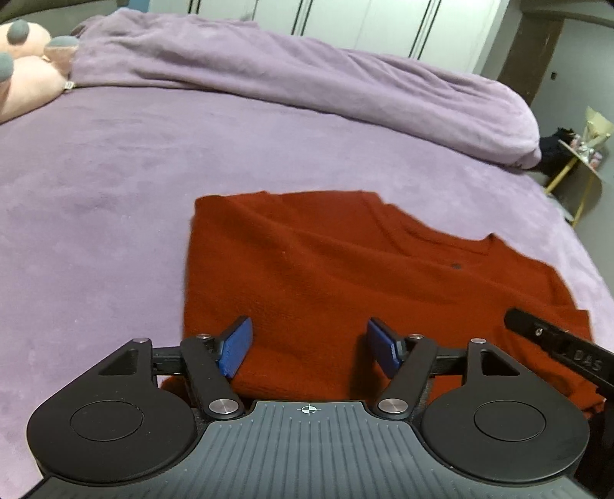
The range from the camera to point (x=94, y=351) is 13.0 centimeters.
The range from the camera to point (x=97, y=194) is 22.2 centimeters.
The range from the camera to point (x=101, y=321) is 14.4 centimeters.
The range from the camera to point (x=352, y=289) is 18.1 centimeters.
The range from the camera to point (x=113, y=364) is 7.3 centimeters.
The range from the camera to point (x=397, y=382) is 7.2 centimeters.
